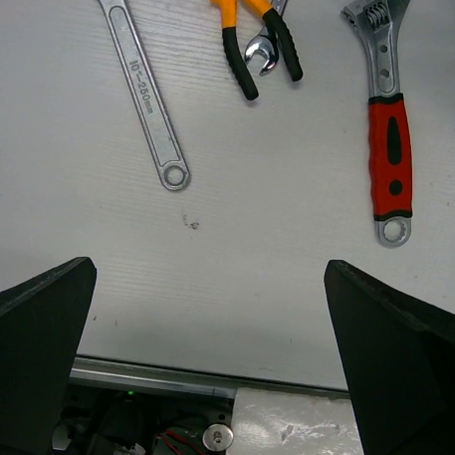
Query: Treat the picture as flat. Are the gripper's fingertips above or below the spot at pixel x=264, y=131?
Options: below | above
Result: below
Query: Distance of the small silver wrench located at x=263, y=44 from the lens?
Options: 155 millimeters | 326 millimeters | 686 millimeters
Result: 326 millimeters
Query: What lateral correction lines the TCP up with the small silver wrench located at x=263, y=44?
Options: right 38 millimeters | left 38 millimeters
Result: right 38 millimeters
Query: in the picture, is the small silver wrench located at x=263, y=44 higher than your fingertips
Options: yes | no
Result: yes
